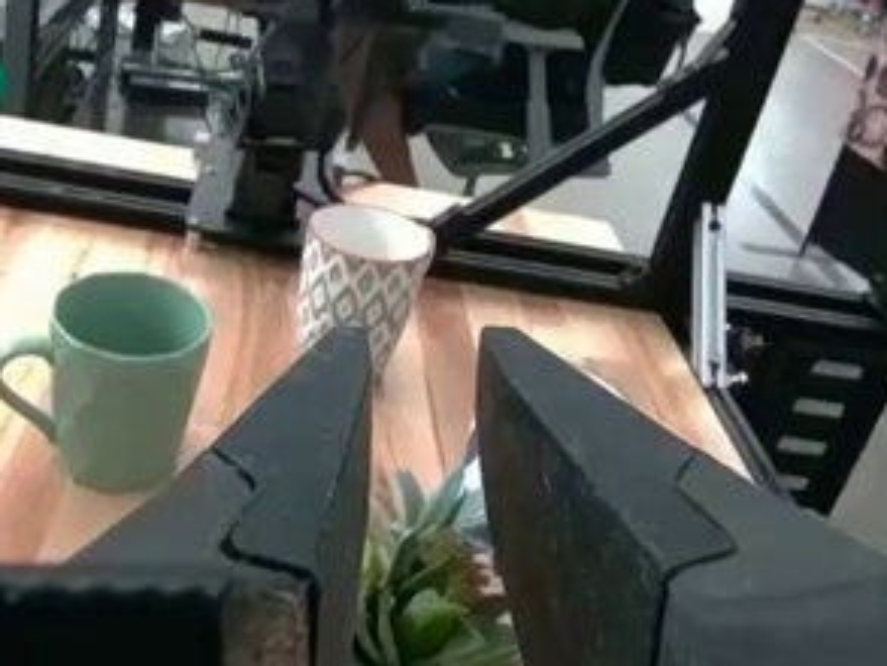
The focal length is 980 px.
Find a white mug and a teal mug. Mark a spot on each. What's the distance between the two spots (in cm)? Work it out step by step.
White mug: at (370, 249), depth ~ 65.0 cm
Teal mug: at (119, 452), depth ~ 53.4 cm
Gap across the image ~ 17.5 cm
Depth gap = 65.0 - 53.4 = 11.6 cm
Straight-line distance = sqrt(gap across the image**2 + depth gap**2) = sqrt(17.5**2 + 11.6**2) = 21.0 cm
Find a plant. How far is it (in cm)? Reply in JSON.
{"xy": [437, 646], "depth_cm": 38.2}
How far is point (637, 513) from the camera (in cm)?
6.6
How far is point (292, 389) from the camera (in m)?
0.087
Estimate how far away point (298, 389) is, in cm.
8.7
